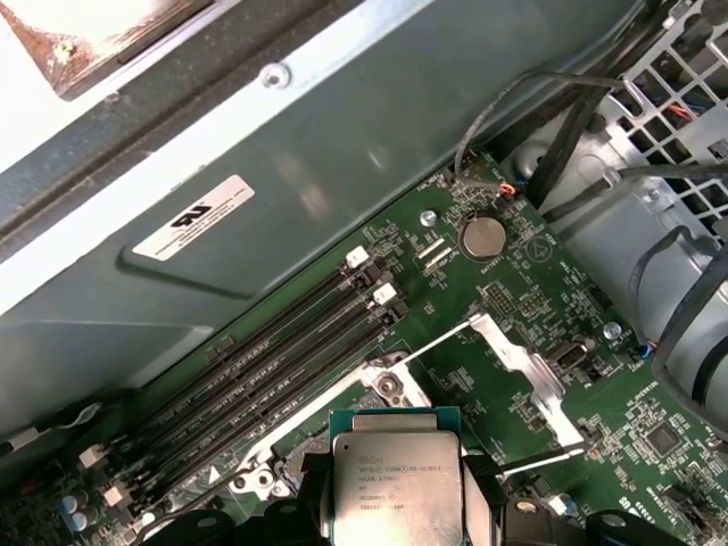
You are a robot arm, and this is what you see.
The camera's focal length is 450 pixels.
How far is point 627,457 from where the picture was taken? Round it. roughly 20 cm
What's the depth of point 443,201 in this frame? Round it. roughly 22 cm
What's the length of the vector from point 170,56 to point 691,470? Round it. roughly 25 cm
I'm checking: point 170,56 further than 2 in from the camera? yep
